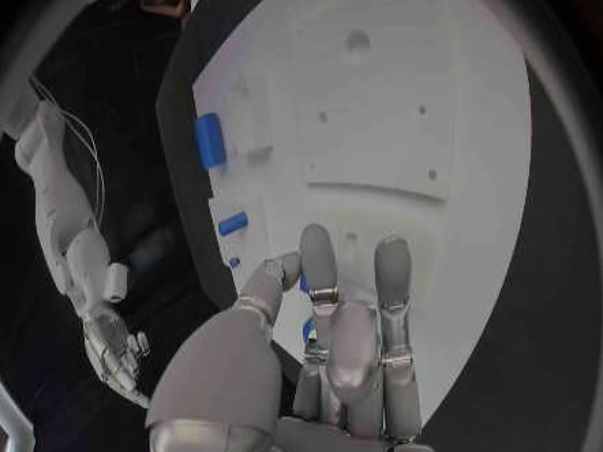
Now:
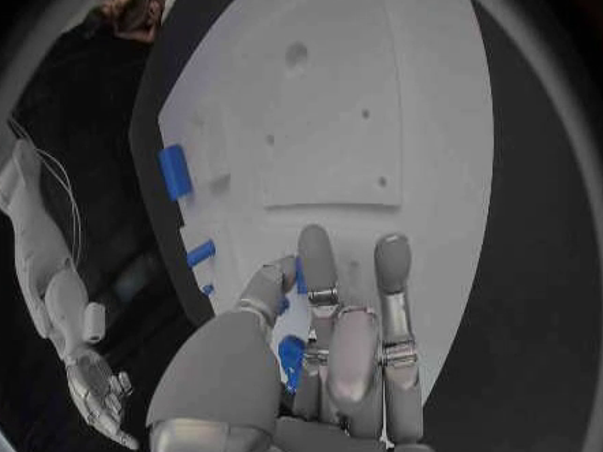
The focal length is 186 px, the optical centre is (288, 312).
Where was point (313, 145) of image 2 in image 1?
[366, 129]
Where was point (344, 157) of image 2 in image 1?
[397, 146]
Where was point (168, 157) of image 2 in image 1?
[203, 126]
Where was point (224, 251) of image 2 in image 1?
[257, 224]
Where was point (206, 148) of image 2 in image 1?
[251, 117]
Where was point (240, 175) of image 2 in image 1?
[283, 149]
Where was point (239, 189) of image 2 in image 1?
[281, 162]
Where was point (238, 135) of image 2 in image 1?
[285, 109]
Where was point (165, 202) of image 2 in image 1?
[196, 171]
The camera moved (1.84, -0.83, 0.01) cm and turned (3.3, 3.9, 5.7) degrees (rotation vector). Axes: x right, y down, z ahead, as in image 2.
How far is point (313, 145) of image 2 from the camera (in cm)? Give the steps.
Same point in image 1: (366, 129)
Lens distortion: too large to triangulate
Depth ~ 9.7 cm
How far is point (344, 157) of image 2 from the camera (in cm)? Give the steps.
Same point in image 1: (397, 146)
Lens distortion: too large to triangulate
Depth ~ 9.0 cm
